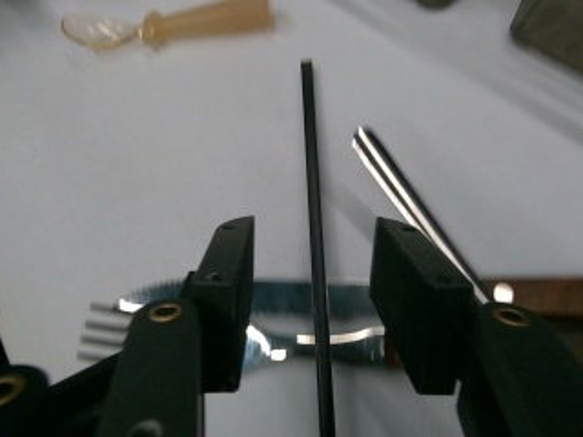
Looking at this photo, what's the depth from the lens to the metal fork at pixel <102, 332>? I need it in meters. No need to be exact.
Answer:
0.15 meters
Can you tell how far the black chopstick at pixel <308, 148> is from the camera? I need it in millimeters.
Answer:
184 millimeters
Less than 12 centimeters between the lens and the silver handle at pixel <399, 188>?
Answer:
no
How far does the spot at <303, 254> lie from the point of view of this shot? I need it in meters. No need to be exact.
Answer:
0.16 meters
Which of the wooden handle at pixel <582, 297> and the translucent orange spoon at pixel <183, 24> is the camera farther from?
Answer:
the translucent orange spoon
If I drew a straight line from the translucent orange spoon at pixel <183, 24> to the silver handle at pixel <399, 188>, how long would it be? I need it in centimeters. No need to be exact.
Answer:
16 centimeters
